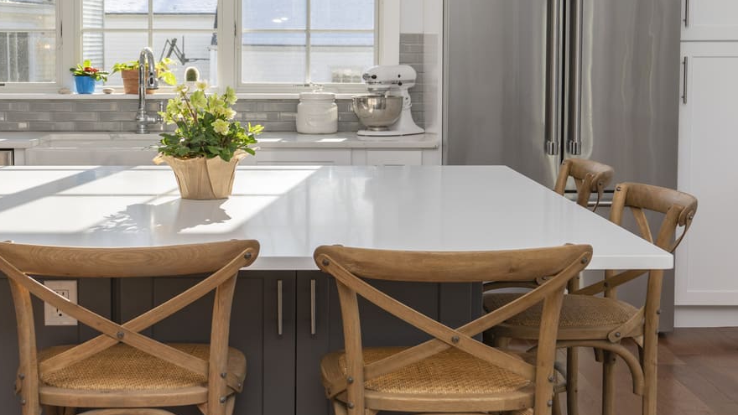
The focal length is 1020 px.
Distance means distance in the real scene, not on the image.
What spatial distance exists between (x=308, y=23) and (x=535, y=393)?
3557 mm

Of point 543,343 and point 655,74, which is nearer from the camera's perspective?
point 543,343

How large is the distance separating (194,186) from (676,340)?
109 inches

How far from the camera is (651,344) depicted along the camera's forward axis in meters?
2.81

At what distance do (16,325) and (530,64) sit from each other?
2873 mm

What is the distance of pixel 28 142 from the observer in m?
4.72

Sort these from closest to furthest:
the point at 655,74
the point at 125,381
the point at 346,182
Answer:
the point at 125,381, the point at 346,182, the point at 655,74

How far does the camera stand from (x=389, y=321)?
2.50 meters

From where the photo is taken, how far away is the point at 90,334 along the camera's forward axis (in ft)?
8.04

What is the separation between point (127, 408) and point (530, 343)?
3.90 ft

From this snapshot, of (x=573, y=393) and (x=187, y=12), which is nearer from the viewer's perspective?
(x=573, y=393)

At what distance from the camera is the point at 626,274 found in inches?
112

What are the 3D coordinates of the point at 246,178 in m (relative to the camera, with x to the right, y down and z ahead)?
(-0.40, -0.09, 3.33)

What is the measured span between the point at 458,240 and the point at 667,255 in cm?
45

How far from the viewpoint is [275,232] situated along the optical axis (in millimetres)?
2392

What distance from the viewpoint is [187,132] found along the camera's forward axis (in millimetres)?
2856

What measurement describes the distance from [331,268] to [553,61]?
9.35ft

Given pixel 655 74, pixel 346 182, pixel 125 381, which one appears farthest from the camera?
pixel 655 74

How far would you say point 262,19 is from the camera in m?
5.38

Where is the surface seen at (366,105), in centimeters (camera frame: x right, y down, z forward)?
(-2, -51, 503)

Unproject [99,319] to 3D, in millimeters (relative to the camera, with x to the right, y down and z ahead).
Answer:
(-540, 222, 2033)

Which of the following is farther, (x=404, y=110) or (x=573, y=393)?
(x=404, y=110)

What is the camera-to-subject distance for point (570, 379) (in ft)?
10.7
